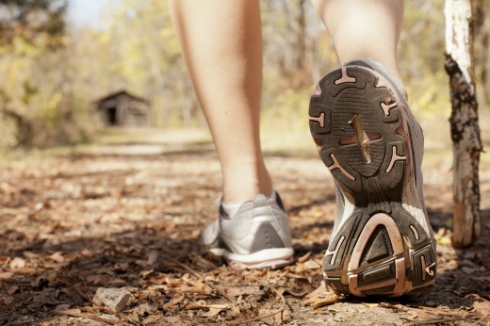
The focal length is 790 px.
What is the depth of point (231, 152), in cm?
85.6
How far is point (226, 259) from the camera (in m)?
0.884
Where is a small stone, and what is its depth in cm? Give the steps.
Location: (112, 298)
Opposite edges: (93, 296), (128, 300)
Size in the image = sqrt((128 - 93)**2 + (300 - 296)**2) = 35 px
True size ~ 3.2 cm
Distance = focal length * true size / size in the image = 790 * 3.2 / 35 = 72.2 cm
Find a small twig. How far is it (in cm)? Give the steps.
Location: (201, 278)
Opposite edges: (165, 256), (234, 301)
Size in the image = sqrt((234 - 165)**2 + (301 - 256)**2) = 82 px
True size ~ 8.9 cm
Distance = focal length * true size / size in the image = 790 * 8.9 / 82 = 85.7 cm
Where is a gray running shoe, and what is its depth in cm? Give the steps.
Location: (373, 184)
Opposite edges: (354, 61), (390, 295)
Size in the image = sqrt((390 - 354)**2 + (295 - 61)**2) = 237 px
True size ~ 20.2 cm
Distance = focal length * true size / size in the image = 790 * 20.2 / 237 = 67.3 cm
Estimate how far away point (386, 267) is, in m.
0.675
